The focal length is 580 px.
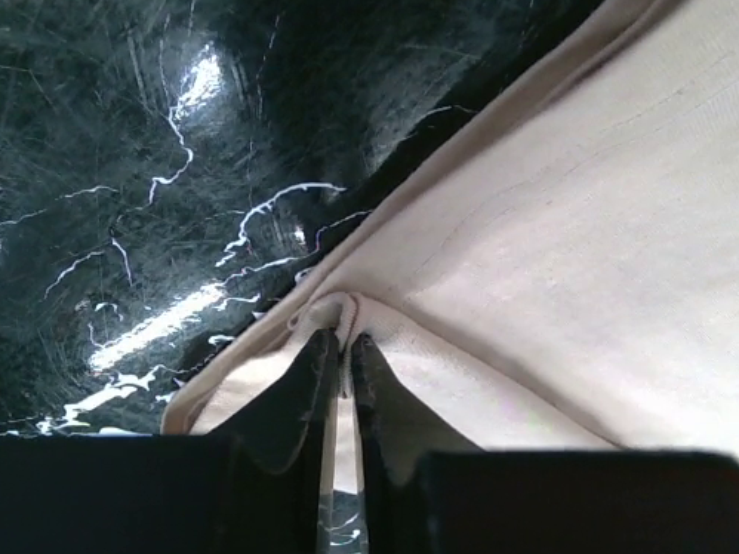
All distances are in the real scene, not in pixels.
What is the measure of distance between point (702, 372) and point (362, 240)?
0.129 metres

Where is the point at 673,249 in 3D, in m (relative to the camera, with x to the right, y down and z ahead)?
(0.076, -0.007, 0.145)

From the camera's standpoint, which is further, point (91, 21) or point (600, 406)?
point (600, 406)

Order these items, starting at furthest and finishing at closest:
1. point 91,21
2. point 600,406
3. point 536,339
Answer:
1. point 600,406
2. point 536,339
3. point 91,21

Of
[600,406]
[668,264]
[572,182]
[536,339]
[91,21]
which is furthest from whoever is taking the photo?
[600,406]

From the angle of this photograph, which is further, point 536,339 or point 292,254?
point 536,339

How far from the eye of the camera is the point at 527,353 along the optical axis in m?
0.175

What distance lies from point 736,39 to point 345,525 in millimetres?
265

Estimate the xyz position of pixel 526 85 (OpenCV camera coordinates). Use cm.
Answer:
(3.0, -3.7, 11.2)

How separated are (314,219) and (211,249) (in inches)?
1.09

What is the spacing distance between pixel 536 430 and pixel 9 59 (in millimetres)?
186

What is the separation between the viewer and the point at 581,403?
0.658ft

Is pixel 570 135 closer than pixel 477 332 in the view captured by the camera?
Yes

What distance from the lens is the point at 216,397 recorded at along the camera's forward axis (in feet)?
0.610

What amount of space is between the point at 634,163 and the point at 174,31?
3.77 inches

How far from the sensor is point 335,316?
0.495 ft

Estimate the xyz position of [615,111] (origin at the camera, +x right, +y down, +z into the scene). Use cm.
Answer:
(4.7, -3.1, 11.0)

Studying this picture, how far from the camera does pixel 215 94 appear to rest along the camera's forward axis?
0.367 ft

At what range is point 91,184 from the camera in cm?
12.5

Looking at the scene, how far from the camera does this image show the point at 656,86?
10.6cm

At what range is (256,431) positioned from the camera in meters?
0.082

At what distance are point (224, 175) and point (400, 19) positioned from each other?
1.97 inches

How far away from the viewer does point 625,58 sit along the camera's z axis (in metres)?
0.102
